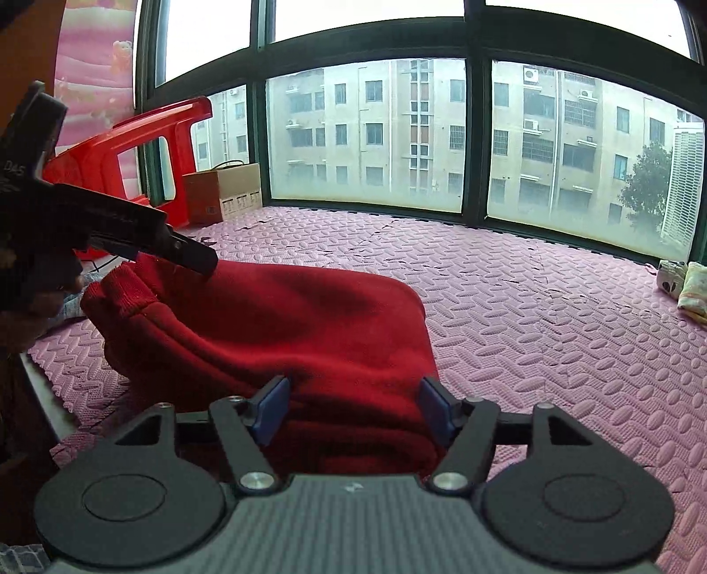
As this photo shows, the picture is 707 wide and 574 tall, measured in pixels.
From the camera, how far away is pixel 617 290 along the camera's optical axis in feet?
1.237

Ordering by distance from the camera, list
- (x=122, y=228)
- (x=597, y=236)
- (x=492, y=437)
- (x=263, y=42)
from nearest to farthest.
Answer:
(x=492, y=437)
(x=122, y=228)
(x=597, y=236)
(x=263, y=42)

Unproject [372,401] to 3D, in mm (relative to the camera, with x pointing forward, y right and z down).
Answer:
(137, 8, 41)

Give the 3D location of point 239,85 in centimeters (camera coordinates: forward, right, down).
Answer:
(77.1, -33.5, -65.2)

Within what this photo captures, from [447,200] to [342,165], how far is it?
0.282 meters

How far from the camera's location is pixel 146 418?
2.80 inches

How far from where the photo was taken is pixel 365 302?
21.2 cm

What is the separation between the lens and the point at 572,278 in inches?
16.30

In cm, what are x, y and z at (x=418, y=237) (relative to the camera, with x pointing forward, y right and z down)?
(57.4, 11.7, -12.4)

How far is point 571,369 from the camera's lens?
0.234 m

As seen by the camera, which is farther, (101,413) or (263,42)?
(263,42)

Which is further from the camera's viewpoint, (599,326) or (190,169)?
(190,169)

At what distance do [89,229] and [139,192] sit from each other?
1295 millimetres

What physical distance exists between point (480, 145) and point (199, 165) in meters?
0.878

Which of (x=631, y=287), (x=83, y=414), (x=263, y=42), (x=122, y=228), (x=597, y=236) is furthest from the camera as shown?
(x=263, y=42)

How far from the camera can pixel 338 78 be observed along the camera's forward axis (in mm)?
678

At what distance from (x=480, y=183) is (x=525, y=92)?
0.239m

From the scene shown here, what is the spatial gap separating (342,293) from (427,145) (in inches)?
24.00

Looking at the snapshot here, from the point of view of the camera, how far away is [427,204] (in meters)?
0.740

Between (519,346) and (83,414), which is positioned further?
(519,346)

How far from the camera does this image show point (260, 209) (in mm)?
856

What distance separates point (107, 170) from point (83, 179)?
67 millimetres

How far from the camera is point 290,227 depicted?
25.62 inches
